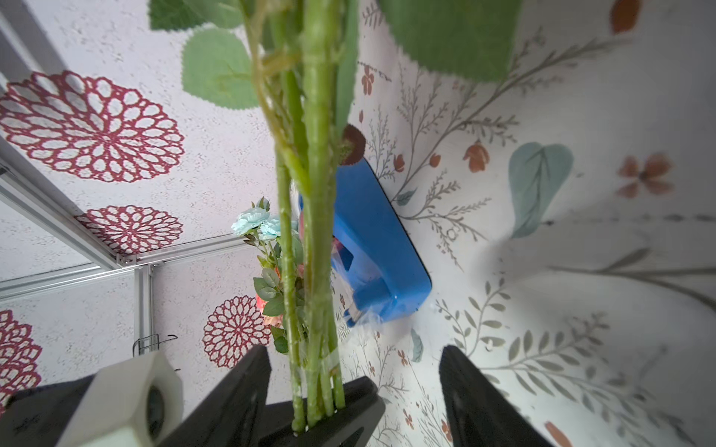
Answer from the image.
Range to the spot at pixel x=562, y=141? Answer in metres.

The spot at pixel x=562, y=141 sits about 0.078 m away.

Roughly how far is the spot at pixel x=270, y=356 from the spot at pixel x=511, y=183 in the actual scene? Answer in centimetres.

Somewhere around 73.7 cm.

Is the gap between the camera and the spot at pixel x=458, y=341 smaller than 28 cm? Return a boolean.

True

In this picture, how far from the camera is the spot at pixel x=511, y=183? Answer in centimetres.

Maybe 9.5 cm.

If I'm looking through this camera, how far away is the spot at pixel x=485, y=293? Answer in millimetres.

Somewhere near 115 mm.

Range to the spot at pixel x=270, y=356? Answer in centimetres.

Depth: 67.2 cm.

